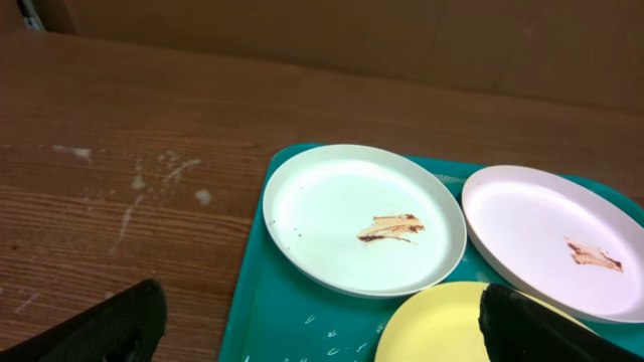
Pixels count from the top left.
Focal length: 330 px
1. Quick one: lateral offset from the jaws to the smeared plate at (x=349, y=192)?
Right 1.1 in
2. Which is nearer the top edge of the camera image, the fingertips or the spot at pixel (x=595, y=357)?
The fingertips
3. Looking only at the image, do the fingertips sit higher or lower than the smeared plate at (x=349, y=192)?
Lower
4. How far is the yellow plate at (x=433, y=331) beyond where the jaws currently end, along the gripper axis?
3.6 in
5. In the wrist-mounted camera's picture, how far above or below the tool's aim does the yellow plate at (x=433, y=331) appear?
Down 4.9 in
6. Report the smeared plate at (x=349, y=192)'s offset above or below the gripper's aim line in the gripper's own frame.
Down 3.4 in
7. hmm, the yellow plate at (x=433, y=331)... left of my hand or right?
Right
